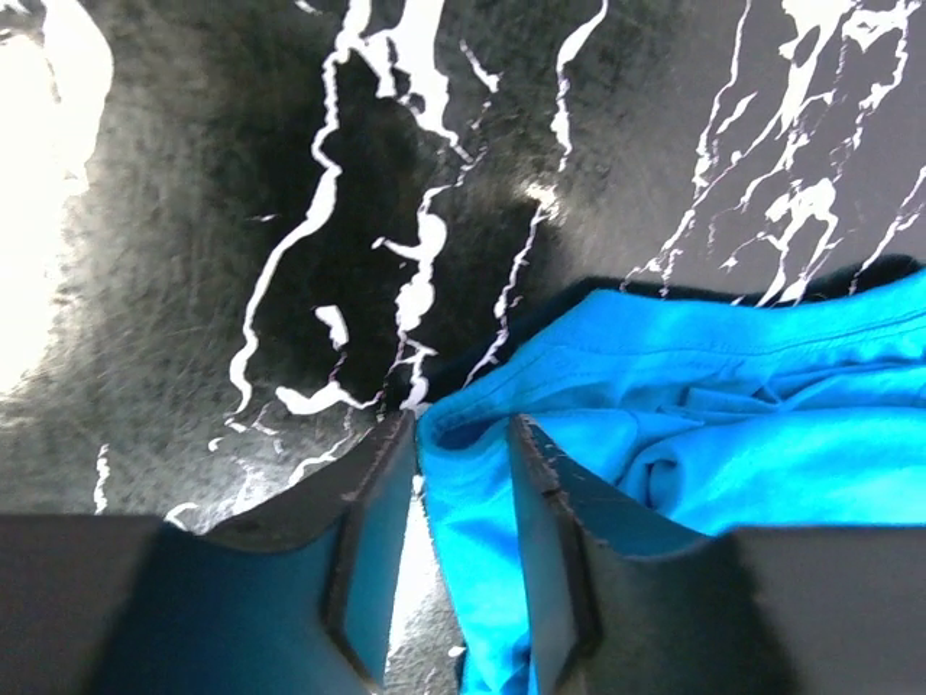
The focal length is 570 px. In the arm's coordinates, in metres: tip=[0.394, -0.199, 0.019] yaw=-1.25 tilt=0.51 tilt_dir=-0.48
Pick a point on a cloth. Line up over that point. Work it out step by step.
Cloth: at (731, 416)
Where the gripper would land: (453, 418)
Error right in the image ≈ 0.092 m
Error up in the image ≈ -0.017 m
Image right, in the arm's axes = (cos(yaw), sin(yaw)) = (cos(-1.25), sin(-1.25)) = (0.315, -0.949)
Image up, in the arm's axes = (-sin(yaw), cos(yaw)) = (0.949, 0.315)
Move = error right · image right + error up · image up = 0.092 · (0.315, -0.949) + (-0.017) · (0.949, 0.315) = (0.013, -0.093) m
New position = tip + move = (0.394, -0.199) + (0.013, -0.093) = (0.407, -0.292) m
Length of the move = √(0.013² + (-0.093)²) = 0.094 m
Lined up to begin with (within 0.02 m)? 0.094 ≥ 0.02, so no
